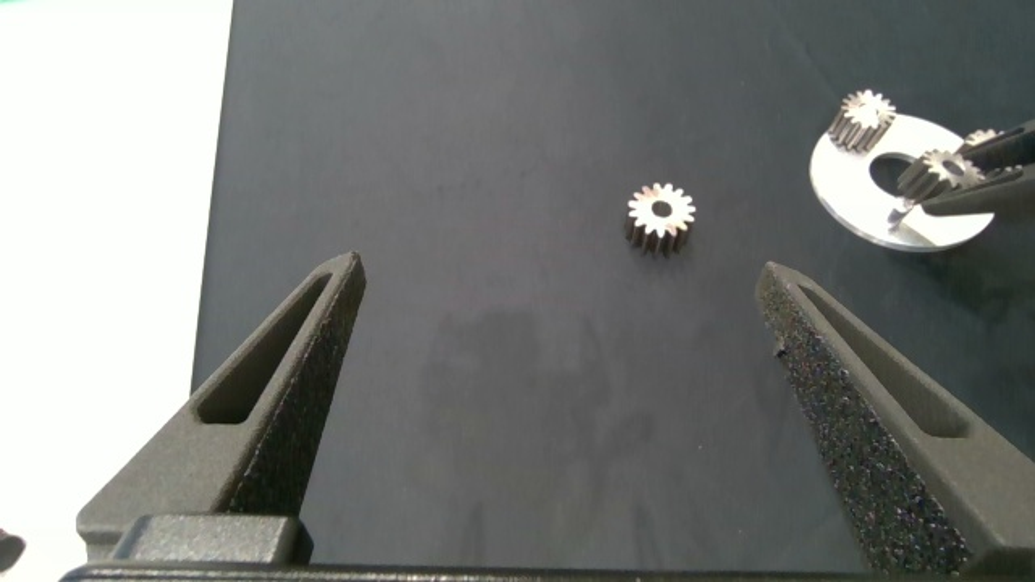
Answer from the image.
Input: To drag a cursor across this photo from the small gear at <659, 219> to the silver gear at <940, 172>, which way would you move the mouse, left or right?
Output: right
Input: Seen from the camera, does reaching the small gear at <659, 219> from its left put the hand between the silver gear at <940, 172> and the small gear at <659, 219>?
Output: no
